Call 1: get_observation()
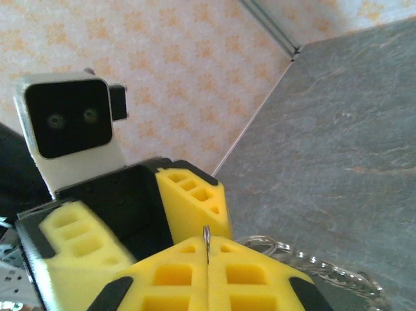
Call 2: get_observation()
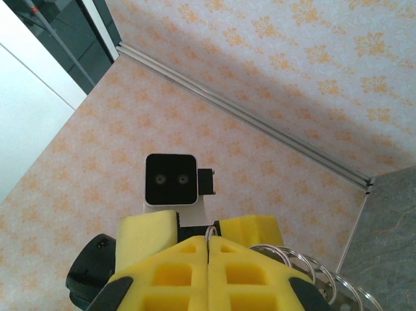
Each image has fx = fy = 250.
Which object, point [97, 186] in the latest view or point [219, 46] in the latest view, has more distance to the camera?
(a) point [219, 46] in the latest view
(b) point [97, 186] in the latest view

b

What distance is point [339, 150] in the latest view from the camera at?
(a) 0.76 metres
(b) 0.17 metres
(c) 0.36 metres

a

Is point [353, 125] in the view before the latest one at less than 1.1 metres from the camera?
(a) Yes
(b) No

a

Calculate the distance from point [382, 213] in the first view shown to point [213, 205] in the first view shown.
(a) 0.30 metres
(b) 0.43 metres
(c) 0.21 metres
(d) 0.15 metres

a

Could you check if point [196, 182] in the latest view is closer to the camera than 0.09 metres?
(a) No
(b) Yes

a

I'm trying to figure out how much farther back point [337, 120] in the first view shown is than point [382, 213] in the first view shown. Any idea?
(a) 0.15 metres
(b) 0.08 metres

a

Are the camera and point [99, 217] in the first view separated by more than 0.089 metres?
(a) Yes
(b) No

a

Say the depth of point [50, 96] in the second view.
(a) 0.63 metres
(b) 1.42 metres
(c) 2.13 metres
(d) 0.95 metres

c

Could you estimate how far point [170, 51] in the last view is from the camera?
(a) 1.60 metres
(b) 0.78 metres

b

